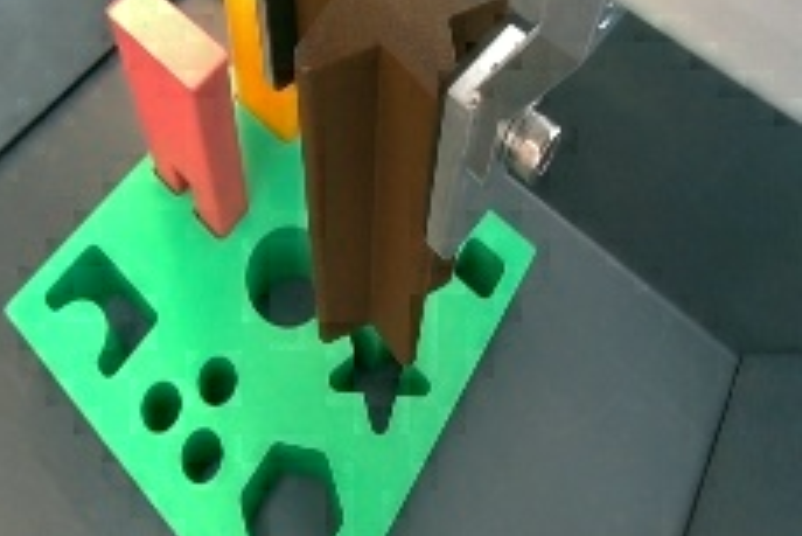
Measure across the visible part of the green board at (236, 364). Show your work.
Actual size ≈ 23.6 cm
Edges: (47, 263), (421, 463)
Size in the image = sqrt((421 - 47)^2 + (463 - 263)^2) = 424 px
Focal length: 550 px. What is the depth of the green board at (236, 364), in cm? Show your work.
Depth = focal length * actual size / size in the image = 550 * 23.6 / 424 = 30.6 cm
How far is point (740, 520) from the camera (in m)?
0.310
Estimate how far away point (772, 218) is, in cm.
32.4
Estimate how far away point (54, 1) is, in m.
0.434
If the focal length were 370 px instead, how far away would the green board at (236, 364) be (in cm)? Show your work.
Depth = focal length * actual size / size in the image = 370 * 23.6 / 424 = 20.6 cm
